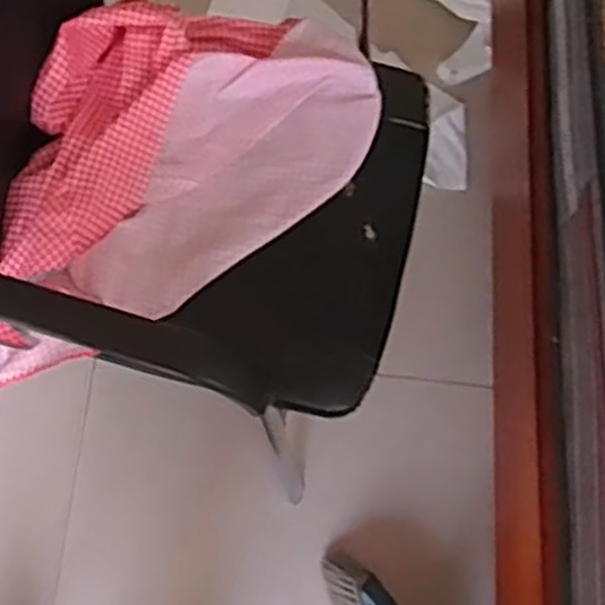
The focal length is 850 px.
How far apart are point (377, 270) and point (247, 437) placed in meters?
0.436

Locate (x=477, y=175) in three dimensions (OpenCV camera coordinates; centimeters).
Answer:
(29.9, -22.3, 152.5)

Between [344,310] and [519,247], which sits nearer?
[344,310]

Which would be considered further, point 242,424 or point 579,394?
point 242,424

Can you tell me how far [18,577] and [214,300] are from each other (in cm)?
61.0

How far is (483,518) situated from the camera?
1.289 m

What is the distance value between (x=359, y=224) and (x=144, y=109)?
29.6 centimetres

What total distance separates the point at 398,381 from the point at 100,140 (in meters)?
0.613

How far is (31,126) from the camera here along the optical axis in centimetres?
99.6

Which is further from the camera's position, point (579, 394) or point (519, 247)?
point (519, 247)

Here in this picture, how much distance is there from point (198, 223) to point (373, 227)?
21.1 centimetres

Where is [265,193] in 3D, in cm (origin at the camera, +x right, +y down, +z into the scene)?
(-4.8, -13.5, 104.7)

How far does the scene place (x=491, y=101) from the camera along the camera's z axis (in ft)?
4.794

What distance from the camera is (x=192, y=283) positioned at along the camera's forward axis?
3.295ft

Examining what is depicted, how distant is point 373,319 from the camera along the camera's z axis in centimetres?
100.8

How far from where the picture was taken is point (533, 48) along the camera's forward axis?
130.6 centimetres

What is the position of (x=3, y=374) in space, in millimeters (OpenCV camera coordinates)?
(-357, 86, 989)

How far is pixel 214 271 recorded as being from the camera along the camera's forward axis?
1013 mm

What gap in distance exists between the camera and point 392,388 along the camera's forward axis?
1345mm

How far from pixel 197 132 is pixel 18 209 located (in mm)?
238

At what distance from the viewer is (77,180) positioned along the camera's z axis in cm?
96.7
